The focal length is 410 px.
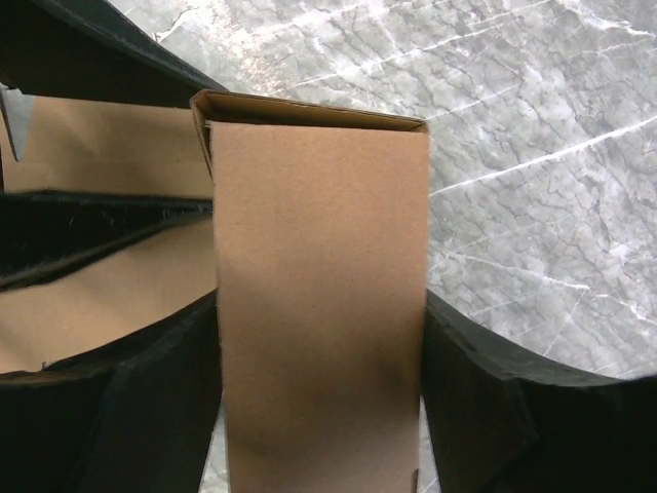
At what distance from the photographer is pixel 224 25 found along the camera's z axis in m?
0.193

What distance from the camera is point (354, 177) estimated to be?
0.106 m

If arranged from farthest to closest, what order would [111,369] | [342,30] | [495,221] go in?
[495,221] > [342,30] > [111,369]

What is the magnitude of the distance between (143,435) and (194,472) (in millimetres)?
36

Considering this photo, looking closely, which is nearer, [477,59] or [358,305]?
[358,305]

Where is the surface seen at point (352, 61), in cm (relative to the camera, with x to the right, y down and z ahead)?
(0.8, -9.3, 20.4)

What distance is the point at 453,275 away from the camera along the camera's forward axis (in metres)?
0.230

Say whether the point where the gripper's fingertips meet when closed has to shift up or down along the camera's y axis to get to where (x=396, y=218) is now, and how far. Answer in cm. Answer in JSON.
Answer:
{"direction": "up", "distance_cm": 2.6}

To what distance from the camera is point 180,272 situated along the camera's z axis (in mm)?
205

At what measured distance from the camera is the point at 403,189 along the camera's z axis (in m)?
0.111

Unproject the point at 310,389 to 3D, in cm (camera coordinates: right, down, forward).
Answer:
(-0.7, 4.0, 11.1)

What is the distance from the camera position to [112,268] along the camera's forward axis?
202mm

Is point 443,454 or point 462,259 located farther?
point 462,259

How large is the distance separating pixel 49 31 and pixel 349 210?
0.093 metres

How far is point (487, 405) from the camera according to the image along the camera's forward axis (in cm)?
7.1

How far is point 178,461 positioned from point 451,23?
0.730 ft

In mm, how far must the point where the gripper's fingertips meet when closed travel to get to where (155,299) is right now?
105

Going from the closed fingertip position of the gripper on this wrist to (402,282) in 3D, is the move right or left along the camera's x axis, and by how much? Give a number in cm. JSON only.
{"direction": "right", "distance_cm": 2.4}

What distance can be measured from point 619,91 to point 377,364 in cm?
22.0

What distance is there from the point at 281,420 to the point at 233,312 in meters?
0.034

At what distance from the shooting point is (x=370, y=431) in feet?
0.388

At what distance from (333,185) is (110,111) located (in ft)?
0.479

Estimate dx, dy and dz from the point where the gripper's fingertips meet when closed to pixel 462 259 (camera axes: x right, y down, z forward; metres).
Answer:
(0.077, -0.010, 0.079)

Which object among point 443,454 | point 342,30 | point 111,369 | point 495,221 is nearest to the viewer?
point 111,369

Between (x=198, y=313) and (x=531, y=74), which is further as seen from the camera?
(x=531, y=74)

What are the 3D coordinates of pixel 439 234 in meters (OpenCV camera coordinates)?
(0.058, -0.005, 0.225)

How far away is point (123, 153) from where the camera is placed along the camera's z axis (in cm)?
19.5
